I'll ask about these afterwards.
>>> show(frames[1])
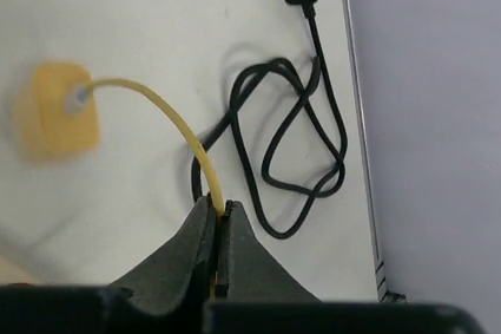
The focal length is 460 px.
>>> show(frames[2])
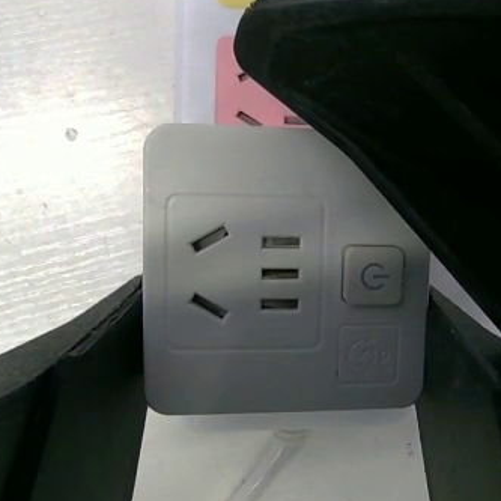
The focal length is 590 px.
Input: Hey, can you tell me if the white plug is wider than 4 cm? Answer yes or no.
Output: yes
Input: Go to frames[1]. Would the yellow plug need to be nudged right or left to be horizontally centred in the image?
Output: right
